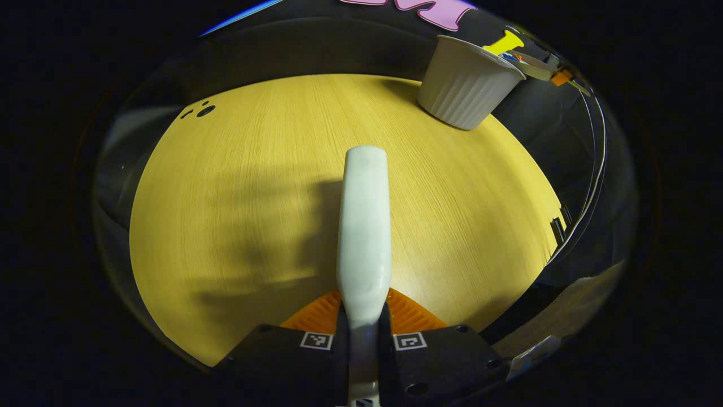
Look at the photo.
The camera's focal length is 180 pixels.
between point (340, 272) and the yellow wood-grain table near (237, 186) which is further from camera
yellow wood-grain table near (237, 186)

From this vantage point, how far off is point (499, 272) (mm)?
196

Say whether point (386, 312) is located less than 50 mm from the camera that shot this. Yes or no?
No.

